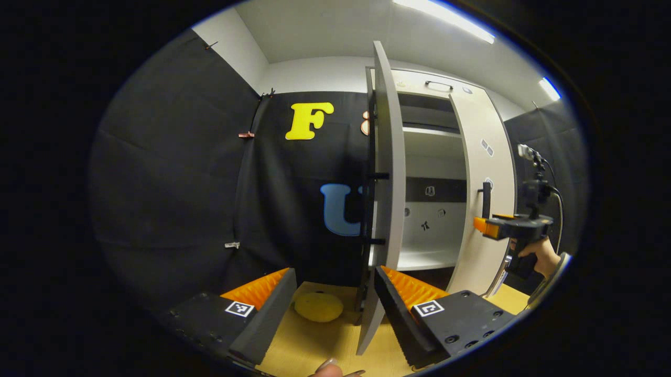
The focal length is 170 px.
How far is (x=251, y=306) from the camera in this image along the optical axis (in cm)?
6.7

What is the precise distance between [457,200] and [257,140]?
46.15 inches

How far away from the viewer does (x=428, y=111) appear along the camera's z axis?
1.762 ft

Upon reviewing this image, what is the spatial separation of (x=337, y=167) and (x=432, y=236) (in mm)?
663

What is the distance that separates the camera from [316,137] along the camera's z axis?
98.6cm

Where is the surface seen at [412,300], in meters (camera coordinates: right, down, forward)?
(0.050, 0.080, 0.078)

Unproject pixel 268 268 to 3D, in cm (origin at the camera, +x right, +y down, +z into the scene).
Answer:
(-41.9, 55.3, 89.6)

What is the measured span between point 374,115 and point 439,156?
41.3 cm

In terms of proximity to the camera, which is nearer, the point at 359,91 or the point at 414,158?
the point at 414,158

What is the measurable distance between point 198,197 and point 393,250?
2.530 feet

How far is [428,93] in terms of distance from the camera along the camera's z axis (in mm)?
425

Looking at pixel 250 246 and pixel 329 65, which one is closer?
pixel 250 246

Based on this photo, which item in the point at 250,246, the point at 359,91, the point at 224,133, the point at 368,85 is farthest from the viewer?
the point at 359,91

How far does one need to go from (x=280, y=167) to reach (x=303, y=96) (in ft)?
2.067

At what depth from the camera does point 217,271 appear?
0.617 meters

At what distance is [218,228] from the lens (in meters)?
0.683

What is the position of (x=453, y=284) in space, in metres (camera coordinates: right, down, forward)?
(0.380, 0.335, 0.355)

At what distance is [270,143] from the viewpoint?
949 mm

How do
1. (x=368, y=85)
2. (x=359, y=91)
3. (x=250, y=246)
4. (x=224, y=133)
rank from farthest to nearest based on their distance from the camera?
(x=359, y=91) → (x=250, y=246) → (x=224, y=133) → (x=368, y=85)

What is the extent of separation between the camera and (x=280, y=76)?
1.123m

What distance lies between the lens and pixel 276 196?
0.924 metres

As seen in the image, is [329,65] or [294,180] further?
[329,65]

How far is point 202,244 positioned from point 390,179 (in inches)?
32.30
